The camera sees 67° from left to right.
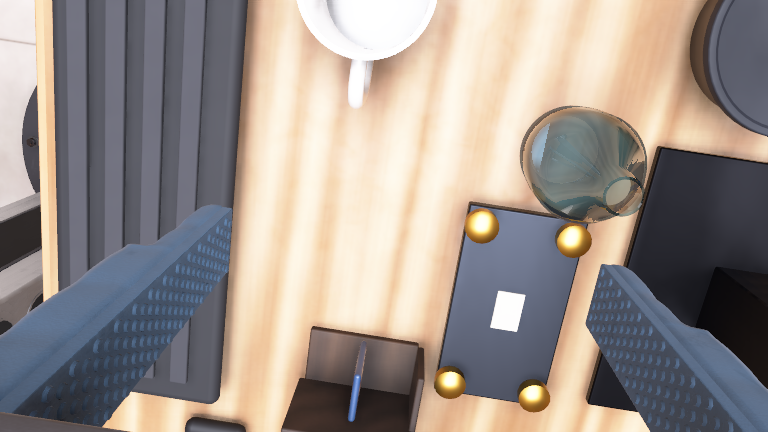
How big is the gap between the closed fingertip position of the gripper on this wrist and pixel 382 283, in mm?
321

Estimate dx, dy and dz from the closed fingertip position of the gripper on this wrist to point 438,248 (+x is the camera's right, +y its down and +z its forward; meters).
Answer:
(0.038, 0.010, 0.305)

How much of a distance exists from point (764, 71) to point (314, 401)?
17.00 inches

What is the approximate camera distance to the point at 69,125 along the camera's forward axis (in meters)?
0.46

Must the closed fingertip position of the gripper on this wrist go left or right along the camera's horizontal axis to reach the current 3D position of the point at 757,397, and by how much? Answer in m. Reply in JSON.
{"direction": "right", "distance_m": 0.072}

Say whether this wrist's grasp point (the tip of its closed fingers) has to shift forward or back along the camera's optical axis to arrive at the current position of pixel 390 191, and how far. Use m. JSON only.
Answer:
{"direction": "forward", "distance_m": 0.293}

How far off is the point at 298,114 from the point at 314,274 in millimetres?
143

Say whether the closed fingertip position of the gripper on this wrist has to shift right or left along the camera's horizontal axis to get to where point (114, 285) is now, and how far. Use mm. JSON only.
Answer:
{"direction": "left", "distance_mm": 72}

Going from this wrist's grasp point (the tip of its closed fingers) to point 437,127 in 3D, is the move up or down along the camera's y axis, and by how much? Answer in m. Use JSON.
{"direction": "up", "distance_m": 0.091}

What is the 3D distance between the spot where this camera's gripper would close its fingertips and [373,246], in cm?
30.9

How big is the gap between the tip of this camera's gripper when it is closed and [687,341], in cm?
9.0

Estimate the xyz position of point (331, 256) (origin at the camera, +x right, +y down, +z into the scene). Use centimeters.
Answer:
(-4.7, 3.6, 52.0)

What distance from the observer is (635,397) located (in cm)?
16.2

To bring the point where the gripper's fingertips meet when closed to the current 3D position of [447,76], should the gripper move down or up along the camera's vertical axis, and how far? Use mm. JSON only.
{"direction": "up", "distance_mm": 130}

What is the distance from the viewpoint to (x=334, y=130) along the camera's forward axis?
1.601 ft

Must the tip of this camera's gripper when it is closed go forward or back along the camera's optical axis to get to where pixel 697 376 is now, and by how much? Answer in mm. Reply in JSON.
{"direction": "back", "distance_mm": 73}

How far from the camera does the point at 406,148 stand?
0.49m

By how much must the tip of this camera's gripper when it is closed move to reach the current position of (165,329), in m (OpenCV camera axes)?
(-0.067, 0.012, -0.052)

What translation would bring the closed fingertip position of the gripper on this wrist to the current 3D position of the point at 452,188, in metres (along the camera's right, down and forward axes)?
(0.048, -0.041, 0.289)

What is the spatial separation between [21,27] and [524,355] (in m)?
1.23
